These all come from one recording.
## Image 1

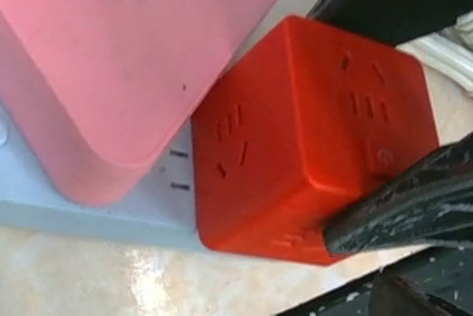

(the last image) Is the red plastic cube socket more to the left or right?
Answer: Right
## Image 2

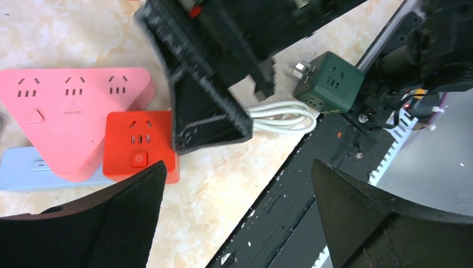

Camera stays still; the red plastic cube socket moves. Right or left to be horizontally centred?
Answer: Right
